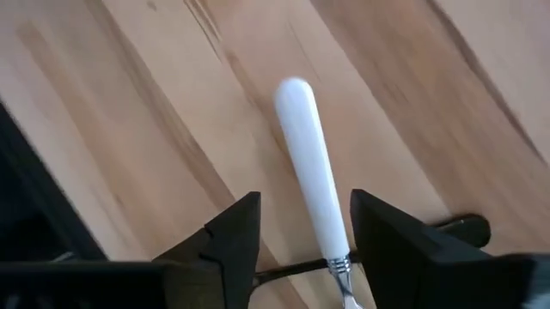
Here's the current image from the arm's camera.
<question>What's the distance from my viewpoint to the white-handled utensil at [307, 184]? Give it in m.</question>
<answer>0.131</answer>
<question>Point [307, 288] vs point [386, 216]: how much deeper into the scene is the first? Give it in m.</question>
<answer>0.069</answer>
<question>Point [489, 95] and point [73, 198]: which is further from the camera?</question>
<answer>point [73, 198]</answer>
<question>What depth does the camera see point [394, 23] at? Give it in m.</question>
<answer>0.123</answer>
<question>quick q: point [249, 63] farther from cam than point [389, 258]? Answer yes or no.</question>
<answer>yes</answer>
